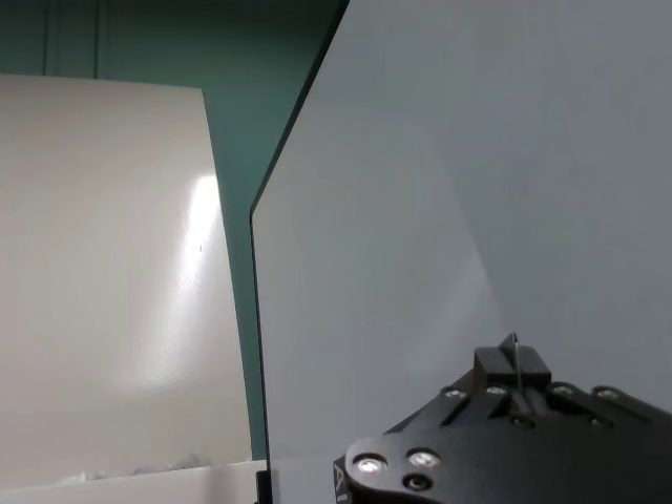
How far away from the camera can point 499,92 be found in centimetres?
37.1

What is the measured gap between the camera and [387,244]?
518 mm

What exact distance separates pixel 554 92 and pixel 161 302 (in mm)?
1326

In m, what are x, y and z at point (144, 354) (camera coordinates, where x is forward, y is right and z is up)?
(1.427, -0.448, -0.210)

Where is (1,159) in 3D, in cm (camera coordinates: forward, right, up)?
(164.6, -88.2, 26.0)

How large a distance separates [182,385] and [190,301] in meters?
0.223

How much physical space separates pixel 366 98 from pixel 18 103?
5.076ft

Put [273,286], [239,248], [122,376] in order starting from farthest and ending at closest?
[239,248], [122,376], [273,286]

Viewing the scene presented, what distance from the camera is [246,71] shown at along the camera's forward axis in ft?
7.131

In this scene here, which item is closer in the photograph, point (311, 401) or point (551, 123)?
point (551, 123)

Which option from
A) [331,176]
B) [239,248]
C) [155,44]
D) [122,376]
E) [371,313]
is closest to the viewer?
[371,313]

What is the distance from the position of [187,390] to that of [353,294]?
92.1 centimetres

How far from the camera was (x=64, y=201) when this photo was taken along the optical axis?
1.623 meters

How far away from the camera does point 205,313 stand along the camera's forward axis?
153.3 cm

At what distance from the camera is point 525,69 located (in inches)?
13.67

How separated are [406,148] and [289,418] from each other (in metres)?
0.448

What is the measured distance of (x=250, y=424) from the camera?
1.501m

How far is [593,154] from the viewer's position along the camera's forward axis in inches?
11.68

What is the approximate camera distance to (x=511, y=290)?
1.168ft

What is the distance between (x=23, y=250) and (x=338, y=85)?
1.151 metres

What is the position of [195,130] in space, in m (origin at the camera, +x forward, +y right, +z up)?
(1.909, -0.447, 0.388)

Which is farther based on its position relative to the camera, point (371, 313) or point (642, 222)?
point (371, 313)

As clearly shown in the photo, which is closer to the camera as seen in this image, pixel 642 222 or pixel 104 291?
pixel 642 222
